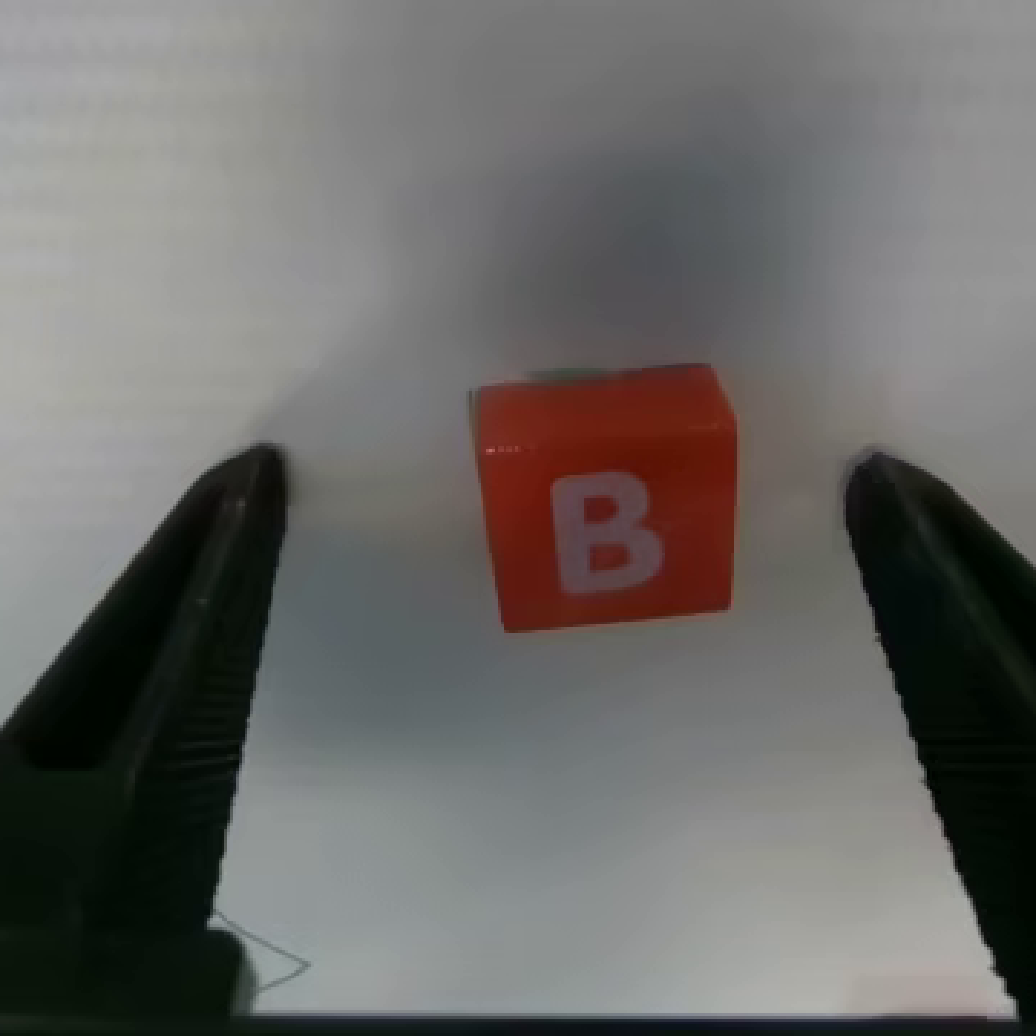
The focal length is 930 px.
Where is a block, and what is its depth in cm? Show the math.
Pixel: (608, 464)
Edge pixels: (485, 511), (734, 485)
Apparent size = sqrt((734 - 485)^2 + (511 - 485)^2) = 250 px
Actual size: about 2.9 cm
Depth = focal length * actual size / apparent size = 930 * 2.9 / 250 = 10.8 cm
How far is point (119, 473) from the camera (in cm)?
12.4
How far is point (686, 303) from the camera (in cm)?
11.3
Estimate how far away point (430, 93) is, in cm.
9.8
